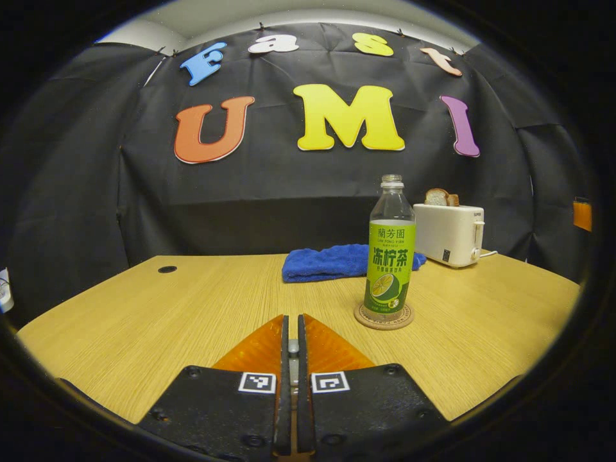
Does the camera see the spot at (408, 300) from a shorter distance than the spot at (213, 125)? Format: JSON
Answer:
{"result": true}
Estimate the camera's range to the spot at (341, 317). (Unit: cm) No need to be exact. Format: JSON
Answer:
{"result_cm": 26}
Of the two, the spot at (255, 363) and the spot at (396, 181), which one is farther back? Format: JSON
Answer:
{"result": "spot at (396, 181)"}
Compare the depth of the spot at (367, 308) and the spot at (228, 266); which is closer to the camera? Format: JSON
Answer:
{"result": "spot at (367, 308)"}
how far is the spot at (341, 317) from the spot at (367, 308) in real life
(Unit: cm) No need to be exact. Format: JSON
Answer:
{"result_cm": 4}
